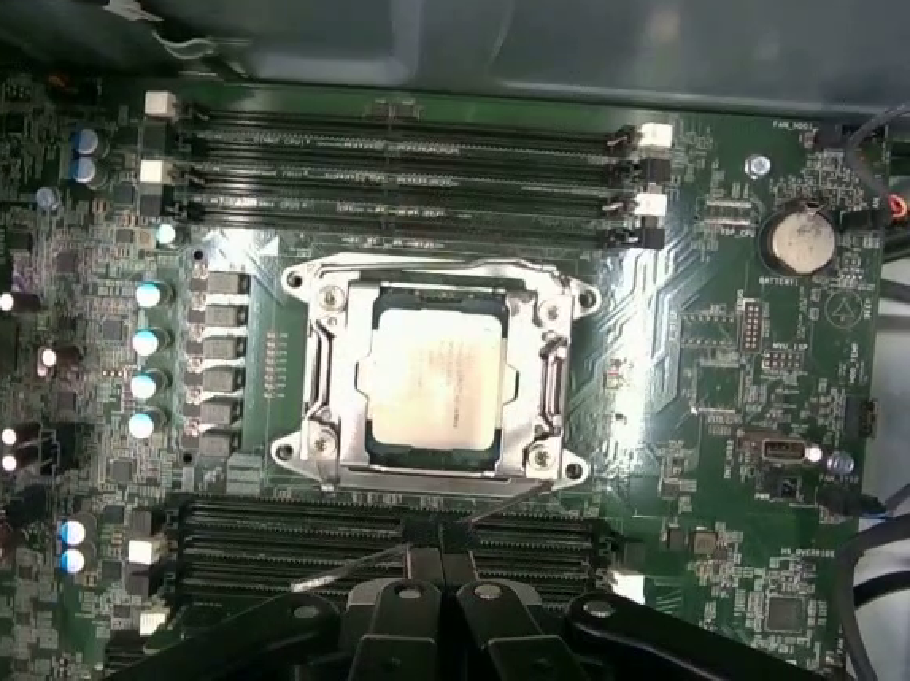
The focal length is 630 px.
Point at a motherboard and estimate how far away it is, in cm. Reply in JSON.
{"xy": [323, 319], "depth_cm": 20.3}
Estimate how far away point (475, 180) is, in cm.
20.3
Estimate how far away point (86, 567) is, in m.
0.204
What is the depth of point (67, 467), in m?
0.203
